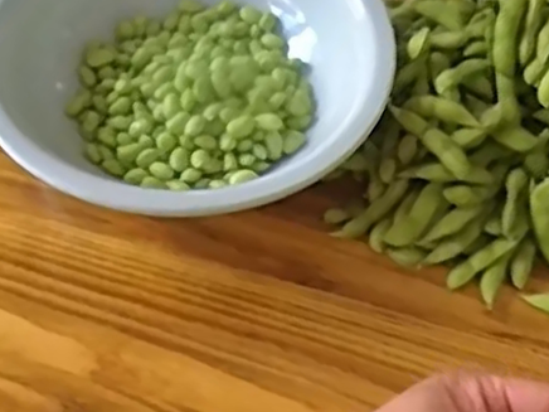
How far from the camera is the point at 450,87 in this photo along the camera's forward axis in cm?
45.4

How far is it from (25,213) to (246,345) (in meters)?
0.147

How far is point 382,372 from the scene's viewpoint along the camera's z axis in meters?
0.425

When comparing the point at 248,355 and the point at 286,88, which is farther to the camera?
the point at 286,88

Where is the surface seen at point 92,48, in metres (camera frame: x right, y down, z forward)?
(-0.110, -0.095, 0.509)

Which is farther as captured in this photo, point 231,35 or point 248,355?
point 231,35

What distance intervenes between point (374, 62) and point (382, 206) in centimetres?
7.8

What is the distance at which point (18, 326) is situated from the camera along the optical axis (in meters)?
0.434

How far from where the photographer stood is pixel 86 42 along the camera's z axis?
506 millimetres

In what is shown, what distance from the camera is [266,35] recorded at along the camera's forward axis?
0.526m

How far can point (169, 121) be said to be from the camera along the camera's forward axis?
1.526ft

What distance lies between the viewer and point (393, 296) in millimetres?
449

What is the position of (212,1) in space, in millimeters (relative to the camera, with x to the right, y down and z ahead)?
(-39, -128, 531)

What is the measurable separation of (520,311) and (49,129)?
0.902 ft

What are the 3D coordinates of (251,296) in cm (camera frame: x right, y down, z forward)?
(-1.3, 4.8, 44.7)

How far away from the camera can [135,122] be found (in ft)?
1.548

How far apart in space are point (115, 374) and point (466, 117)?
0.746 ft

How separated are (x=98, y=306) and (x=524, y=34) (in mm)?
274

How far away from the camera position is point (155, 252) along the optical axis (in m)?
0.459

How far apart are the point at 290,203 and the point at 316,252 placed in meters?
0.035
